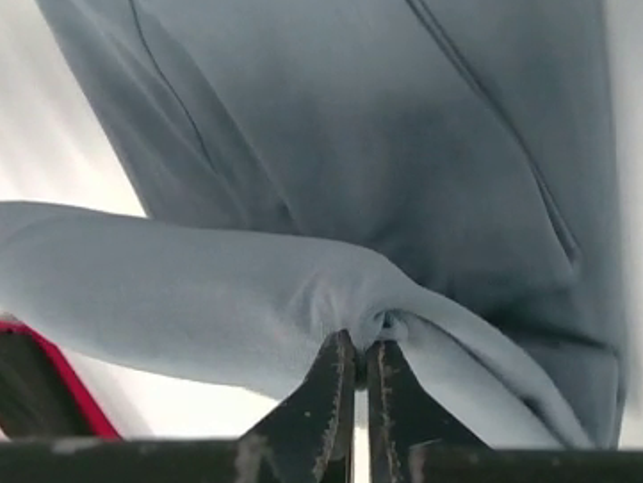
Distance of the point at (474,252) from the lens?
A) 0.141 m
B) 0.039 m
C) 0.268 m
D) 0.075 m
C
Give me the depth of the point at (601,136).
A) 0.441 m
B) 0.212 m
B
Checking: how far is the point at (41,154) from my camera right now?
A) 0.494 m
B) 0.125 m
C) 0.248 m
A
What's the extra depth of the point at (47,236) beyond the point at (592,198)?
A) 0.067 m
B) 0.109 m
A
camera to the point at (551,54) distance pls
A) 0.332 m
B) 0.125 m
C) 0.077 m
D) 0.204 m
D
